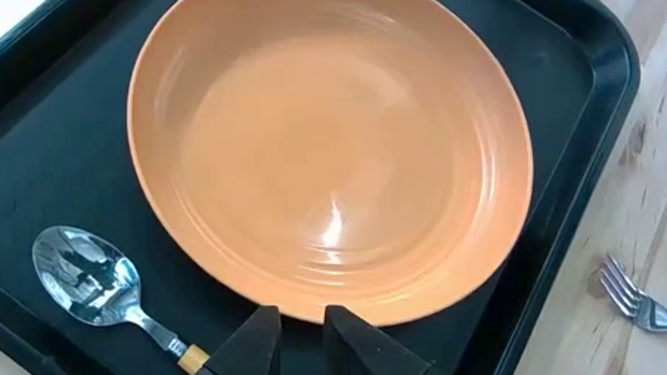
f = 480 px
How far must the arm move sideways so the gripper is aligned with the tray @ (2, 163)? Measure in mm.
Left: 165 mm
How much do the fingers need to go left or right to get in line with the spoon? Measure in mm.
Left: 102 mm
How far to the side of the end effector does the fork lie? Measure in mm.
Right: 242 mm
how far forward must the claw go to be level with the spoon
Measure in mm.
134 mm
